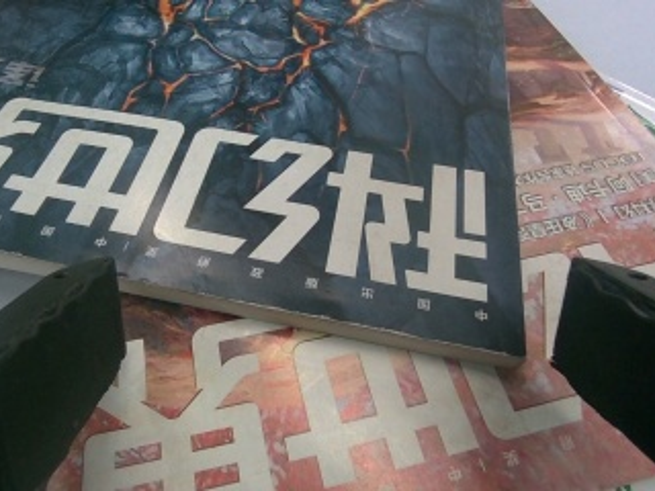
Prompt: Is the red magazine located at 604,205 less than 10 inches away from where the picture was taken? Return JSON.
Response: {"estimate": true}

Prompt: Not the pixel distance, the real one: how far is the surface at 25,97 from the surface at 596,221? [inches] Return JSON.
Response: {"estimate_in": 6.8}

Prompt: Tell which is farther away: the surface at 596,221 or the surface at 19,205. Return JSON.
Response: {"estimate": "surface at 596,221"}

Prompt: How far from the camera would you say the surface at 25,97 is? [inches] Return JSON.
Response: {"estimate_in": 5.1}

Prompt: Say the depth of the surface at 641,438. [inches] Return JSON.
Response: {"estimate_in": 2.8}

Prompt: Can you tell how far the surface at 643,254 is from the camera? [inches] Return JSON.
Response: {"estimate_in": 4.9}

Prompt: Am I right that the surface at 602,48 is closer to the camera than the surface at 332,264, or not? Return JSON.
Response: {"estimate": false}

